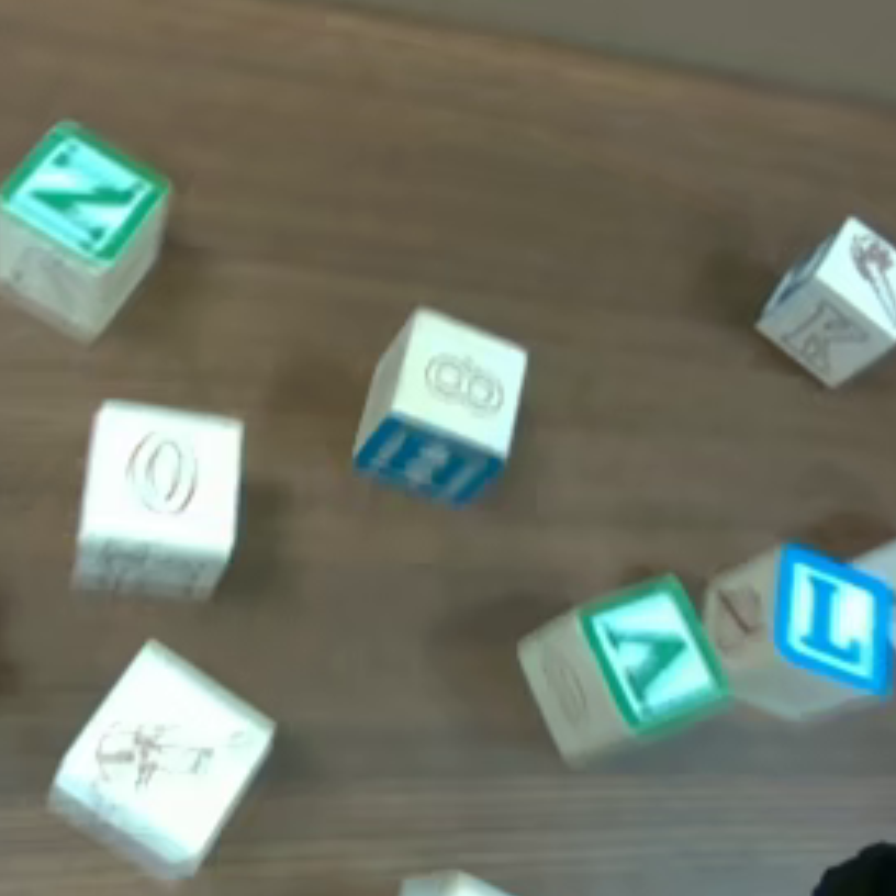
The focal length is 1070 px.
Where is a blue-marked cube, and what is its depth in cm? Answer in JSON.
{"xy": [446, 387], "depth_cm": 24.4}
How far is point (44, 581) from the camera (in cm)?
23.4
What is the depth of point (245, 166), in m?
0.292
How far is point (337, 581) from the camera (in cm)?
25.2
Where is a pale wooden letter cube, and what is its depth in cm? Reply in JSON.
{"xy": [169, 752], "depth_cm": 19.7}
